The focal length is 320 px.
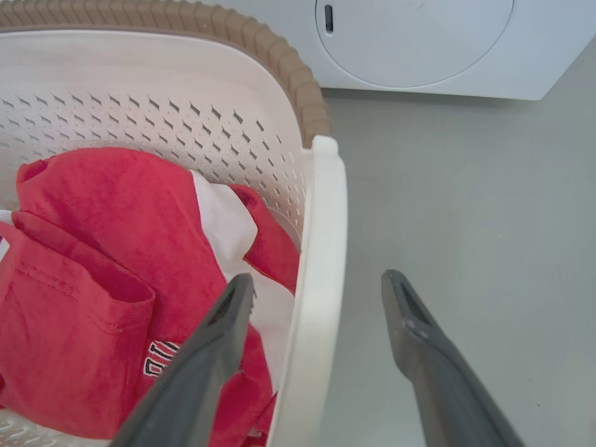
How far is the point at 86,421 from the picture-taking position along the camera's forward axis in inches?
6.32

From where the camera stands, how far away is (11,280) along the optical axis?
6.47 inches

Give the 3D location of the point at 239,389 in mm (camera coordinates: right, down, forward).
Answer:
(-31, 87, 163)

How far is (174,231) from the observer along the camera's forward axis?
172mm

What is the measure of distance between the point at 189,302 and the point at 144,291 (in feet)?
0.076

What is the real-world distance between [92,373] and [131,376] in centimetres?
1.9

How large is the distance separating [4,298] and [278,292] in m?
0.140

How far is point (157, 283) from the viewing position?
0.173 metres

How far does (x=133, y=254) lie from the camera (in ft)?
0.578

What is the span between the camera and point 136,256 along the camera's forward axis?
0.176m

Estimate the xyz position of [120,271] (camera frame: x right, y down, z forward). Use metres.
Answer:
(-0.093, 0.025, 0.171)

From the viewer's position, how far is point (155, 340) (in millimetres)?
169

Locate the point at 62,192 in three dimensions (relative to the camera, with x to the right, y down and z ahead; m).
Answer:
(-0.127, -0.016, 0.179)

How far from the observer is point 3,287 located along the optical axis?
16.6cm

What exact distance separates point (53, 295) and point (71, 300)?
0.035 ft

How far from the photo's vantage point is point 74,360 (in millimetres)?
162

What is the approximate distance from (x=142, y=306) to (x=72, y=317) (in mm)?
37

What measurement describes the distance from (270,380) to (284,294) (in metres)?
0.045
